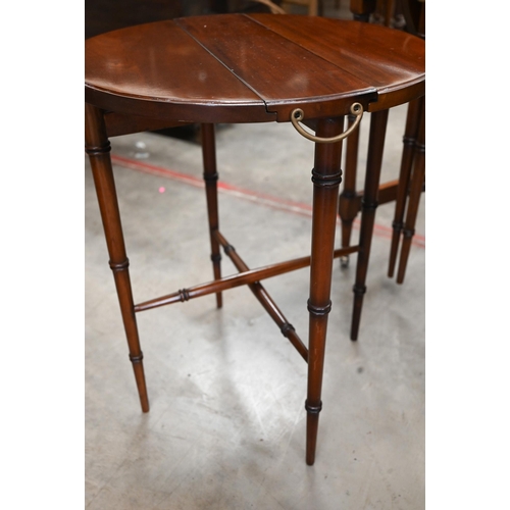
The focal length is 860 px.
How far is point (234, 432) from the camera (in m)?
1.684
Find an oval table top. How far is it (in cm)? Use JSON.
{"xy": [253, 66], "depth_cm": 137.0}
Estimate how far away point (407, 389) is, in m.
1.781
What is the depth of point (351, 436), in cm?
166.9
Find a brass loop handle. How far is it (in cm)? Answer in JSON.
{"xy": [320, 140], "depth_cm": 123.0}
